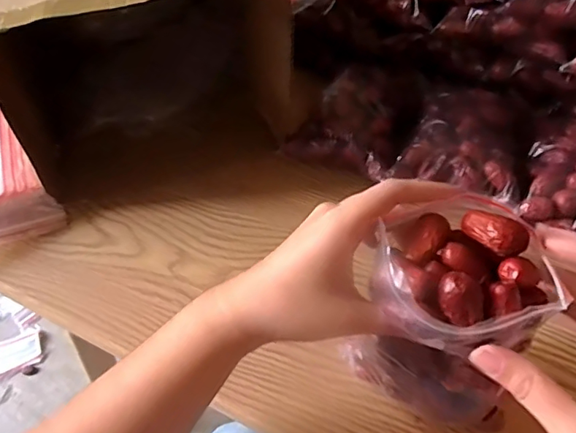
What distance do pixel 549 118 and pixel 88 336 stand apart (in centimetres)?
51.3

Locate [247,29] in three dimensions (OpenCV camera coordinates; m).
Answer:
(-0.050, -0.227, 0.583)

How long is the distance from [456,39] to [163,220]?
36.0cm

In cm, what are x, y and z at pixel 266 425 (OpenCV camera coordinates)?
(-1.9, 15.8, 41.0)

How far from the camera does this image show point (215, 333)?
301 millimetres

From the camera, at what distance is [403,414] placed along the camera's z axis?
1.327 feet

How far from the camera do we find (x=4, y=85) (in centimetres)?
41.6

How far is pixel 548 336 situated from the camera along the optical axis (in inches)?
17.14

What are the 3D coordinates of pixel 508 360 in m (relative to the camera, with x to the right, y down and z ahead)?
(0.108, 0.070, 0.270)

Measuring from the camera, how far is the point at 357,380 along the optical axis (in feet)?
1.374

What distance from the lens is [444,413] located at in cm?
37.9

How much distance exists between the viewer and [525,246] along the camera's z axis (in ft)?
0.974

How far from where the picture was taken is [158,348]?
0.313 m

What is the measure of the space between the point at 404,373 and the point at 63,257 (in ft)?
1.088

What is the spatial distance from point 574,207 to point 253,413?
12.50 inches

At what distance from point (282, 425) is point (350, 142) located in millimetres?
267

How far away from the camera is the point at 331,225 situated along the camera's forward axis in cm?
30.4
